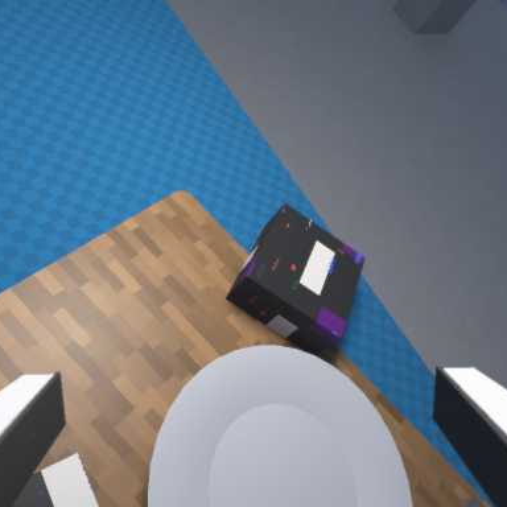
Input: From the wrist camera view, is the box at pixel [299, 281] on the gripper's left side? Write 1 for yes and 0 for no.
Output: 0
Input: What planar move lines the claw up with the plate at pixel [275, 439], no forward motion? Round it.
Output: 3 cm to the right / 21 cm down
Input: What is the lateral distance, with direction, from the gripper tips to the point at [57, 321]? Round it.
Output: 17 cm to the left
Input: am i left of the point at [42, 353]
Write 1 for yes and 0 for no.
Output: 0
